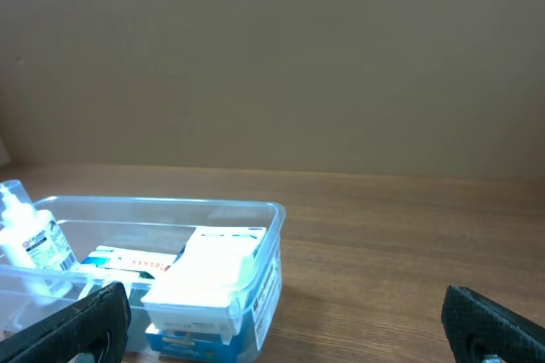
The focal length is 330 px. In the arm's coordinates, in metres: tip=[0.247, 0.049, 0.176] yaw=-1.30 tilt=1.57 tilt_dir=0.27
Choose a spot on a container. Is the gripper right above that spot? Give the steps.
Container: pixel (150, 225)
Spot straight below the gripper: below the image
Error right in the image: about -0.188 m
Error up in the image: about 0.267 m
Image right, in the arm's axes = (cos(yaw), sin(yaw)) = (cos(-1.30), sin(-1.30)) = (0.267, -0.964)
Image up, in the arm's axes = (-sin(yaw), cos(yaw)) = (0.964, 0.267)
Move = error right * image right + error up * image up = -0.188 * (0.267, -0.964) + 0.267 * (0.964, 0.267) = (0.207, 0.253) m
New position = tip + move = (0.247, 0.049) + (0.207, 0.253) = (0.454, 0.302) m
Length of the move = sqrt(0.207^2 + 0.253^2) = 0.327 m
Lined up (within 0.02 m)? 0.327 >= 0.02, so no
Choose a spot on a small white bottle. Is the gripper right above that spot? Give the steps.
Small white bottle: pixel (31, 241)
Spot straight below the gripper: below the image
Error right in the image: about -0.283 m
Error up in the image: about 0.205 m
Image right, in the arm's axes = (cos(yaw), sin(yaw)) = (cos(-1.30), sin(-1.30)) = (0.267, -0.964)
Image up, in the arm's axes = (-sin(yaw), cos(yaw)) = (0.964, 0.267)
Move = error right * image right + error up * image up = -0.283 * (0.267, -0.964) + 0.205 * (0.964, 0.267) = (0.122, 0.328) m
New position = tip + move = (0.247, 0.049) + (0.122, 0.328) = (0.369, 0.377) m
Length of the move = sqrt(0.122^2 + 0.328^2) = 0.350 m
Lined up (within 0.02 m)? 0.350 >= 0.02, so no
